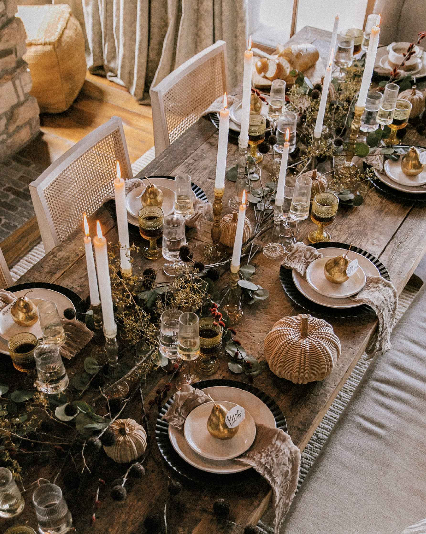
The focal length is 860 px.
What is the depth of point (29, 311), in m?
2.41
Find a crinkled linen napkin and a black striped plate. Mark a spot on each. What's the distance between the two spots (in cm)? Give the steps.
Crinkled linen napkin: pixel (258, 456), depth ≈ 210.9 cm
Black striped plate: pixel (194, 471), depth ≈ 210.6 cm
Offset in the image plane ≈ 15.9 cm
Depth offset = 210.9 - 210.6 = 0.3 cm
Total distance = √(offset in the image plane² + depth offset²) = √(15.9² + 0.3²) = 15.9 cm
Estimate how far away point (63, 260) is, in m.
2.67
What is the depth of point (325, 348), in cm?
228.7
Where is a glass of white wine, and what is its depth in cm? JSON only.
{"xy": [188, 346], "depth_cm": 218.4}
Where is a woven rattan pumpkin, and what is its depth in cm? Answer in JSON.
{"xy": [301, 348], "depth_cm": 227.3}
